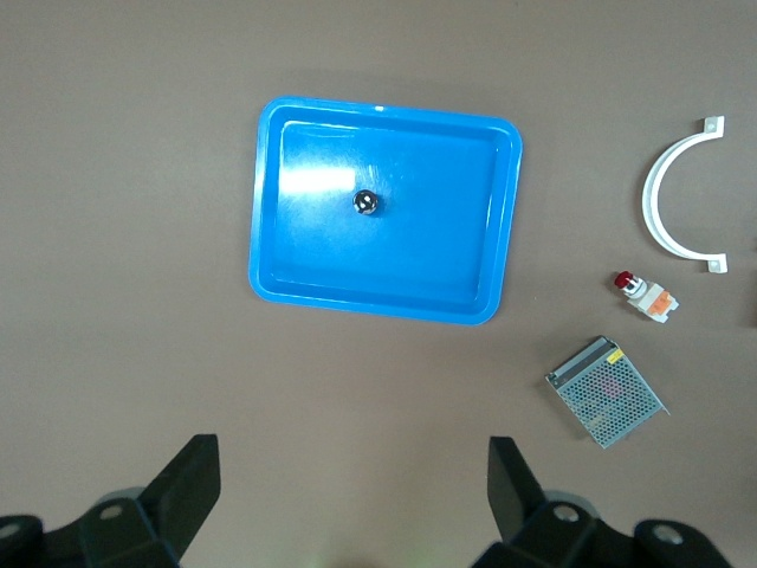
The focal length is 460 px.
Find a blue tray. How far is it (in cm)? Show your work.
Location: (270, 226)
Endpoints: (254, 196), (511, 224)
Size in the image = √((511 - 254)² + (224 - 196)²) = 259 px
True size ≈ 33.4 cm
Depth = focal length × true size / size in the image = 460 × 33.4 / 259 = 59.3 cm
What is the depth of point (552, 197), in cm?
60.6
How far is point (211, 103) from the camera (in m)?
0.601
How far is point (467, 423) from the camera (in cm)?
66.0
